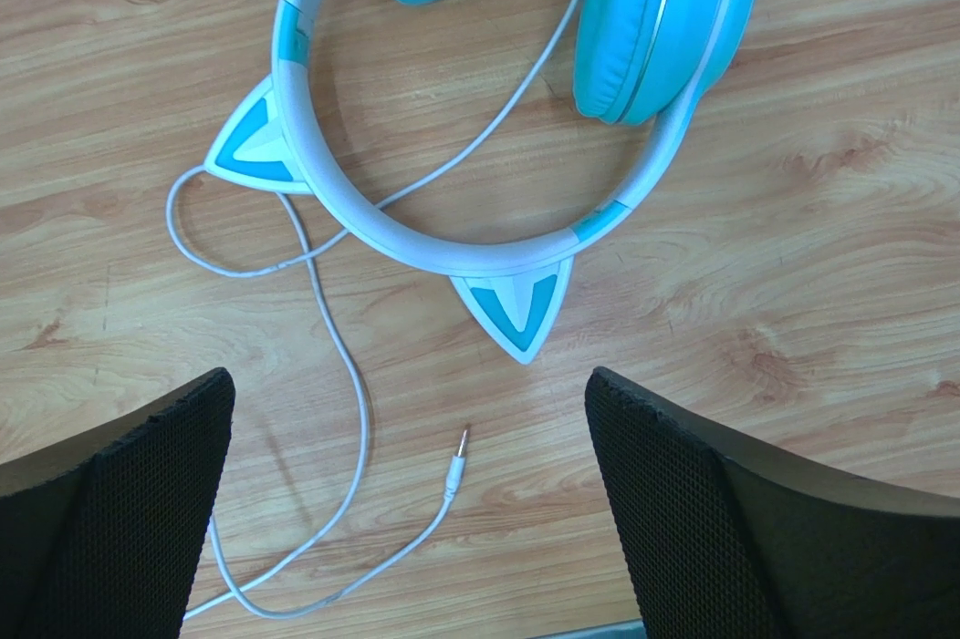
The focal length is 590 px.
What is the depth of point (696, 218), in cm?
27.8
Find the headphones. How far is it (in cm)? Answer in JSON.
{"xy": [660, 31], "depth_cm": 20.6}
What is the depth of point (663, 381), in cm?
28.3
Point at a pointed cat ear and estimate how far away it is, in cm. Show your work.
Pixel: (250, 159)
Opposite edges: (204, 164), (283, 137)
Apparent size = √((283 − 204)² + (164 − 137)²) = 83 px
Actual size ≈ 3.8 cm
Distance from the camera = focal length × actual size / apparent size = 590 × 3.8 / 83 = 27.0 cm
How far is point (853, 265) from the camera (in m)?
0.274
